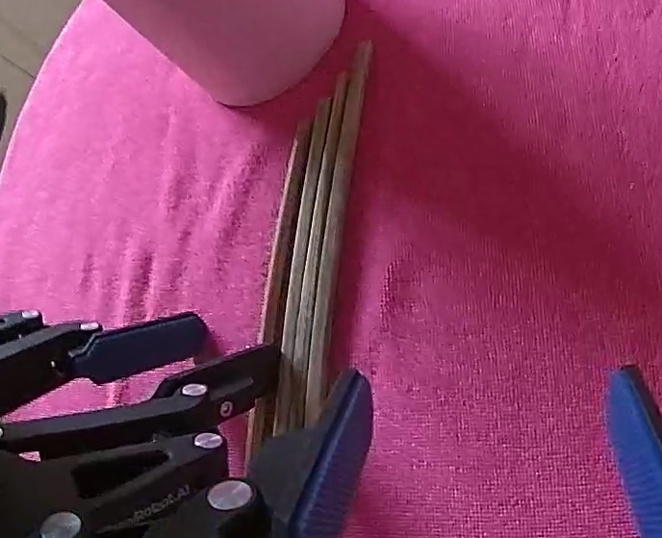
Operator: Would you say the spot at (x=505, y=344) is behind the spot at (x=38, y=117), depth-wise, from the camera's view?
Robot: No.
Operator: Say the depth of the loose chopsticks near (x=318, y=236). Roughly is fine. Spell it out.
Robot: Eight inches.
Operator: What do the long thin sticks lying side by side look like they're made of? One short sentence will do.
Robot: They seem to be made of wood.
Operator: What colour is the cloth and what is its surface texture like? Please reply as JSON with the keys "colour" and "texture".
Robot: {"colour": "pink", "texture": "woven, with some wrinkles"}
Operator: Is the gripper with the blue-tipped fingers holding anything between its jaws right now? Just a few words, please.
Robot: No, nothing between them
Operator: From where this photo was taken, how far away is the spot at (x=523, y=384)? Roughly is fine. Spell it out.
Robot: Seven inches.
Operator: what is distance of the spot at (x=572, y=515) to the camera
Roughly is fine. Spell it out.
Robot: Six inches.
